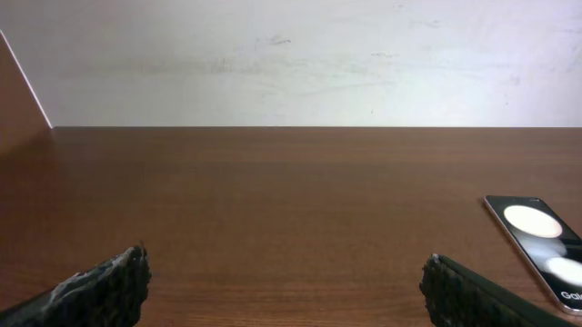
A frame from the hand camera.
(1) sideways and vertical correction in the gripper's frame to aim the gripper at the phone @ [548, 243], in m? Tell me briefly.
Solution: You'd move 0.283 meters to the right and 0.148 meters down.
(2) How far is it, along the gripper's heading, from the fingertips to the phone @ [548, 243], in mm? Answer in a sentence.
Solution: The gripper's remaining advance to be level with the phone @ [548, 243] is 180 millimeters.
